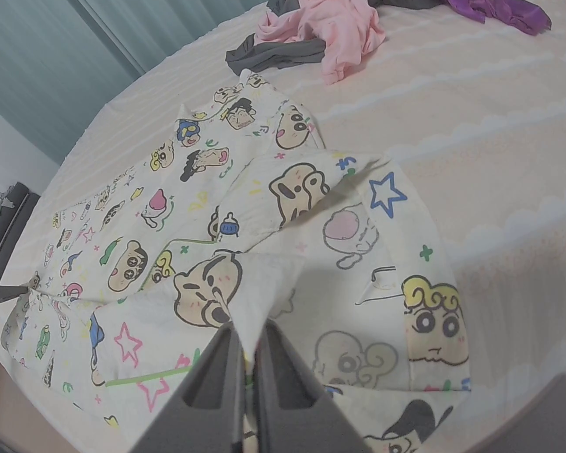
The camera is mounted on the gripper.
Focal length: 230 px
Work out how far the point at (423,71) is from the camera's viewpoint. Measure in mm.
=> 187
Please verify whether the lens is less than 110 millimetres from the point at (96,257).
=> no
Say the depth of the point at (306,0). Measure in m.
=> 0.234
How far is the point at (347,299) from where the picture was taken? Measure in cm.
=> 11.9
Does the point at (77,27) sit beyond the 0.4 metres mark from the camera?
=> yes
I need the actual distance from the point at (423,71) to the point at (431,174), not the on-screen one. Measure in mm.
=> 138
